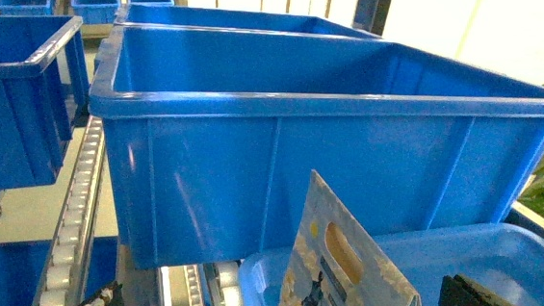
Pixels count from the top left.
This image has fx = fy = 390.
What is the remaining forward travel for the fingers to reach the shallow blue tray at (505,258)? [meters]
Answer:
0.272 m.
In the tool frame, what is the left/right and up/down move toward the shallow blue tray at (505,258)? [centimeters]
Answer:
Right 28.1 cm, down 20.6 cm.
